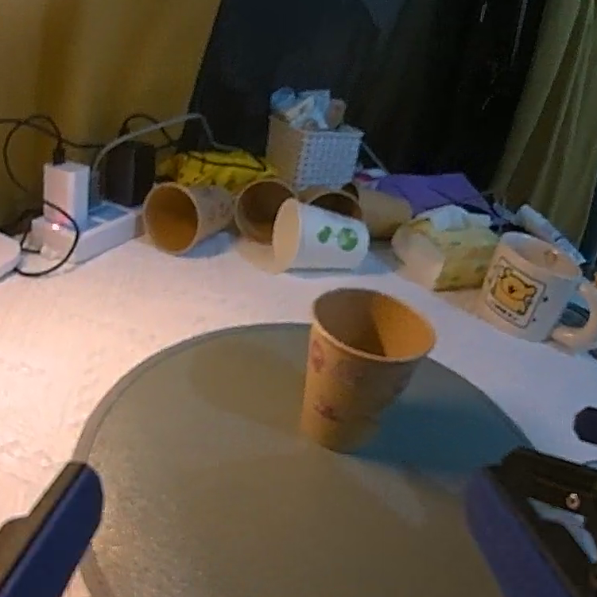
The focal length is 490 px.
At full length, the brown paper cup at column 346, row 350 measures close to four inches.
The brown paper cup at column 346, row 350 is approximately two inches in width.
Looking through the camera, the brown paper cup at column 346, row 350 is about ten inches away.
